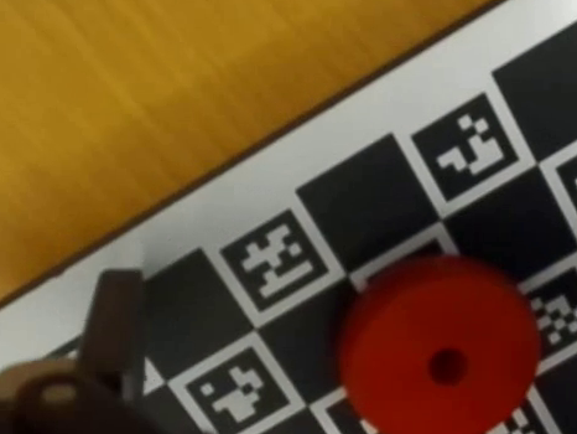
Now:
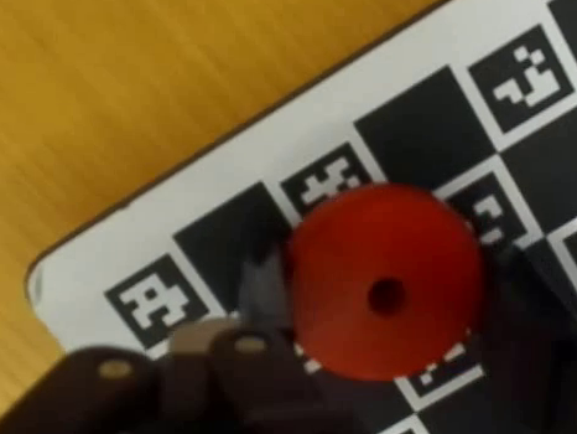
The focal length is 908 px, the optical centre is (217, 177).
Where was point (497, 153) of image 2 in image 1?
[440, 220]
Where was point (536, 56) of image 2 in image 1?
[480, 124]
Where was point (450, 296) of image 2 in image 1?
moved
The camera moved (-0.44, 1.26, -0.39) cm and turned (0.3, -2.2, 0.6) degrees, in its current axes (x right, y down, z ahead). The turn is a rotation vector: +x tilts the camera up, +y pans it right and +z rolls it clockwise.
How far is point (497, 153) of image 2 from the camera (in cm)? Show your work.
In image 1: (440, 220)
Lens distortion: small
Without the rotation = (440, 220) rotated by (-0.3, 2.2, -0.6) degrees = (478, 223)
Disparity in y = 223 - 153 = 70 px
Pixels from centre = 223 - 177 = 46 px
Depth = (focal length × move down - pixels from centre × move ahead) / disparity = (908 × 1.26 - 46 × (-0.39)) / 70 = (1144.08 - (-17.94)) / 70 = 1162.02 / 70 = 16.6 cm
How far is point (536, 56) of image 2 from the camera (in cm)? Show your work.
In image 1: (480, 124)
Lens distortion: small
Without the rotation = (480, 124) rotated by (-0.3, 2.2, -0.6) degrees = (518, 125)
Disparity in y = 125 - 56 = 69 px
Pixels from centre = 125 - 177 = -52 px
Depth = (focal length × move down - pixels from centre × move ahead) / disparity = (908 × 1.26 - (-52) × (-0.39)) / 69 = (1144.08 - 20.28) / 69 = 1123.8 / 69 = 16.3 cm
